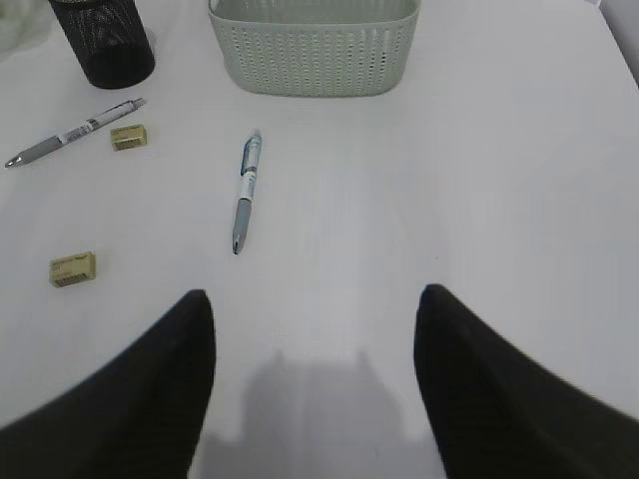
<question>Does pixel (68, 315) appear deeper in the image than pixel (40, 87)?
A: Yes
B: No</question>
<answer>B</answer>
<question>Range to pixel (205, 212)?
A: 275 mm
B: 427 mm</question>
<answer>B</answer>
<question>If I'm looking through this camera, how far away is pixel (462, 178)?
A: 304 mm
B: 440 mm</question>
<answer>B</answer>
